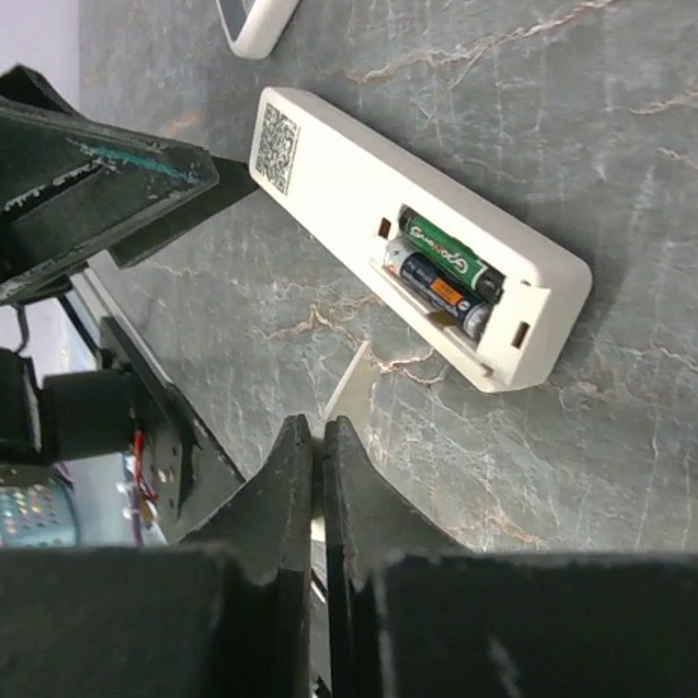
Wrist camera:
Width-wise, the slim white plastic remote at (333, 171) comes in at 4cm.
